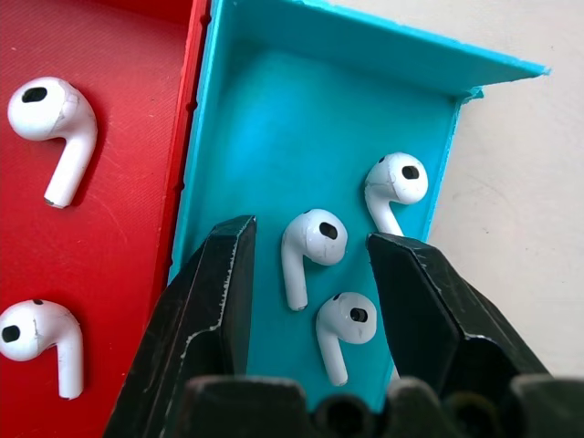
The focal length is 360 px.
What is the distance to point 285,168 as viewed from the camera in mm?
108

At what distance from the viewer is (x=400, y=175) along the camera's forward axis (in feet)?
0.34

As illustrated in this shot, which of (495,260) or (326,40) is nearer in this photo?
(326,40)

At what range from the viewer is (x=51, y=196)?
0.333 feet

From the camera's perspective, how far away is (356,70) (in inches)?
4.18

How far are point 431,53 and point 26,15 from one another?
110mm

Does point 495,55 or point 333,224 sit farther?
point 333,224

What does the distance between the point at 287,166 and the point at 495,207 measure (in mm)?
74

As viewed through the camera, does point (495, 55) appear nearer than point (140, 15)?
Yes

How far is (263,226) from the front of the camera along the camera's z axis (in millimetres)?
110

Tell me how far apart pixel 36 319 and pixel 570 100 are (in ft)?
0.61

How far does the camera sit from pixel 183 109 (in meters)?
0.09

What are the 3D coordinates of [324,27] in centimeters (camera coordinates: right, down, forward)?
(0.9, -4.5, 8.5)

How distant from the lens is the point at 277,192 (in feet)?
0.36

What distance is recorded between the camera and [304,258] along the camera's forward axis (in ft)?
0.37

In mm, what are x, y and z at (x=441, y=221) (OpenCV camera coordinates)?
(52, 1, 120)

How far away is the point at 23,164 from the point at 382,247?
106 mm

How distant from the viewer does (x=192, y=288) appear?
0.07 metres

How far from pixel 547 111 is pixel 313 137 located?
0.08 meters

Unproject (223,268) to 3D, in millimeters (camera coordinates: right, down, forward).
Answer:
(-13, 10, 70)

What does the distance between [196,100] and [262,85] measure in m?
0.03
